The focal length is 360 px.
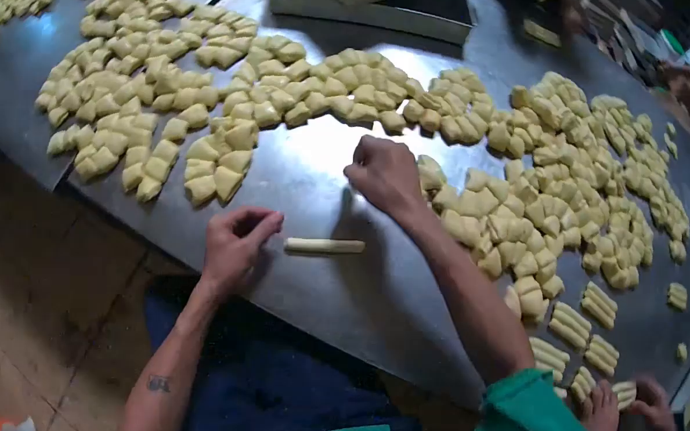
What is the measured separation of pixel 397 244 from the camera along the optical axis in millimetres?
488

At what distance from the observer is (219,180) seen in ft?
1.57

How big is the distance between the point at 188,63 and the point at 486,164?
54.6 centimetres

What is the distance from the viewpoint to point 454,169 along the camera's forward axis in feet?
1.80

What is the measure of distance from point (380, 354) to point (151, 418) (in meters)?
0.30

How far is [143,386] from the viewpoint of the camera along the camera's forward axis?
0.32 metres

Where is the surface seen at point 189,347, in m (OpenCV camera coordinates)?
(-0.170, 0.150, 0.352)

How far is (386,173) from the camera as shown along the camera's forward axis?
0.38 meters

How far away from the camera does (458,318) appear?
0.37 metres

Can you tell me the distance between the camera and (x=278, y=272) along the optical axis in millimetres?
473

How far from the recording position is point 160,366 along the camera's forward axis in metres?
0.33

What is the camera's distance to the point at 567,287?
510 millimetres

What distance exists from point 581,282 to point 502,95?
398 mm

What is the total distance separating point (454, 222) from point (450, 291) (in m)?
0.17

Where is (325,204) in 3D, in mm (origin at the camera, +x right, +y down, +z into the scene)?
(-28, -16, 501)

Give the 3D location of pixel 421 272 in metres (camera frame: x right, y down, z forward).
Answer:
(0.105, 0.077, 0.477)
